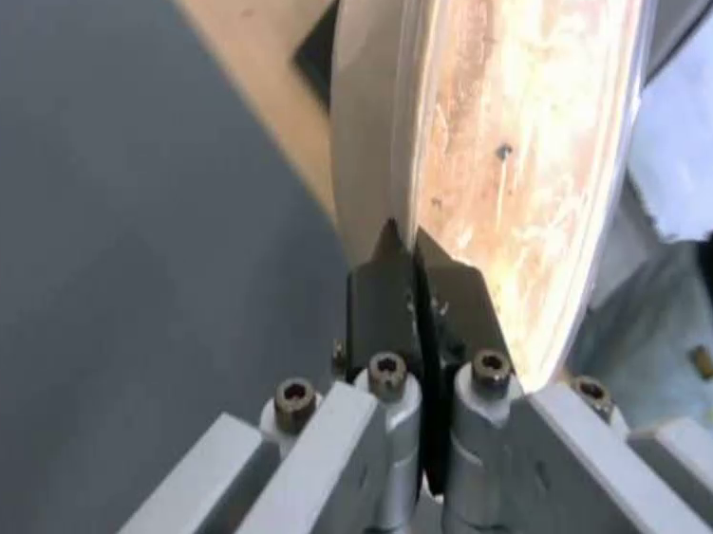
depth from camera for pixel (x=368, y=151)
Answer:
Close to 14.8 centimetres.
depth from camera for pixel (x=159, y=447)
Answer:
Close to 19.6 centimetres.
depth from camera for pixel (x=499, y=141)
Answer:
Close to 19.7 centimetres.
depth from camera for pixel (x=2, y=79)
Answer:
Close to 19.8 centimetres.
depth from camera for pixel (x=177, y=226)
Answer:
Close to 23.6 centimetres.
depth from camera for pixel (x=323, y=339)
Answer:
Close to 28.4 centimetres.
